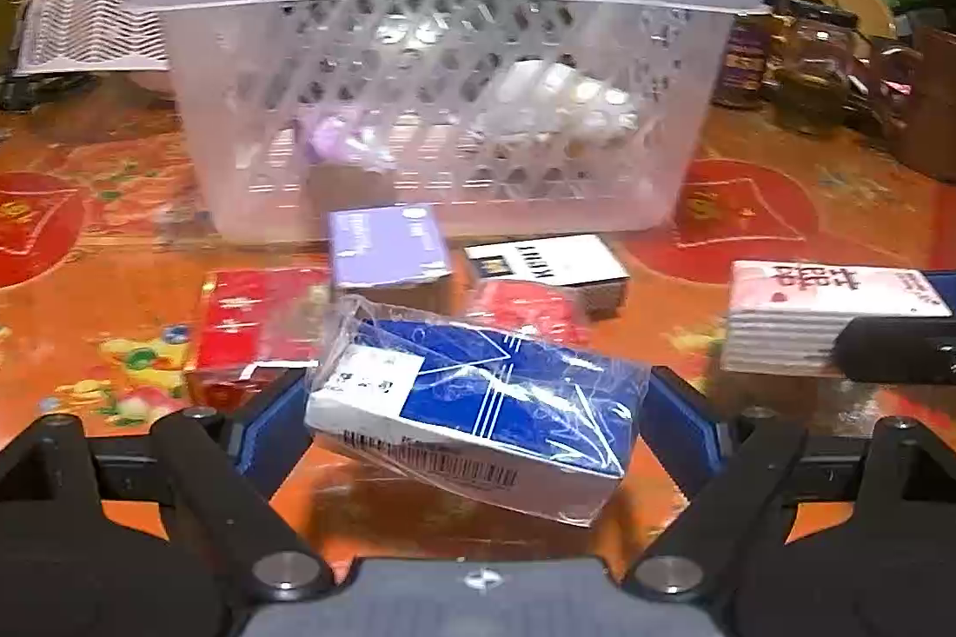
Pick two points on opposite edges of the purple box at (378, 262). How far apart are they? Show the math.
Physical span ≈ 3.9 cm
Edges: (332, 266), (448, 257)
Span in the image = √((448 − 332)² + (266 − 257)²) = 116 px
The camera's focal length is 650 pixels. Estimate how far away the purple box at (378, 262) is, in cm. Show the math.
Distance = focal length × physical span / span in the image = 650 × 3.9 / 116 = 21.9 cm
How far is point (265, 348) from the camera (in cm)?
19.3
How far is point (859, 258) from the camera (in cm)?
31.1
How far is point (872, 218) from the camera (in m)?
0.355
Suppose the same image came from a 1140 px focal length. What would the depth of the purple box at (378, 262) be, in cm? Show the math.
Distance = focal length × physical span / span in the image = 1140 × 3.9 / 116 = 38.3 cm
